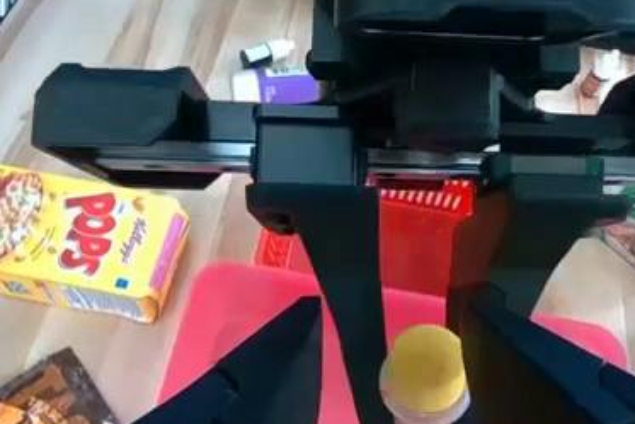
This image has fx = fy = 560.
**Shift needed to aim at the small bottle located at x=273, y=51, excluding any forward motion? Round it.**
8 cm left / 3 cm up.

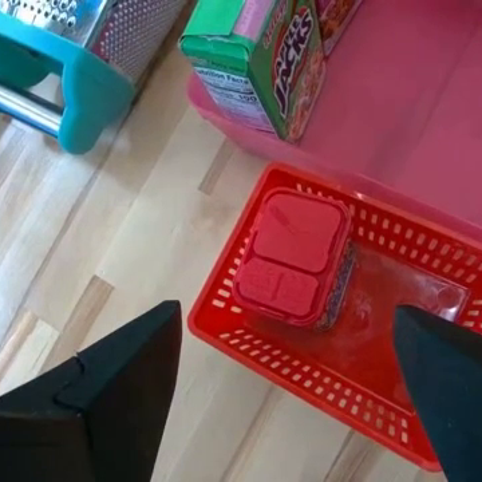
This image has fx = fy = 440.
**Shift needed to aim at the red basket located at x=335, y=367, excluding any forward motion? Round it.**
4 cm right / 11 cm down.

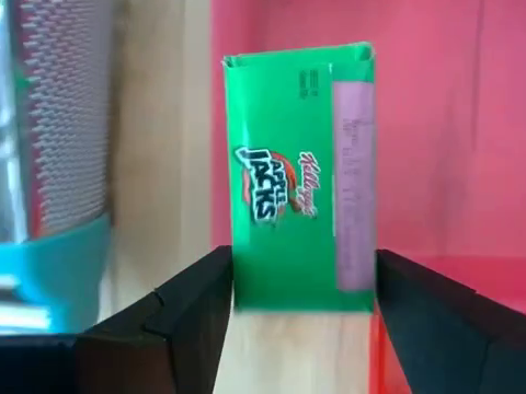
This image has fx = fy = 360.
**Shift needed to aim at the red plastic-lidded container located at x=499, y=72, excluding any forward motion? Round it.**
12 cm right / 6 cm up.

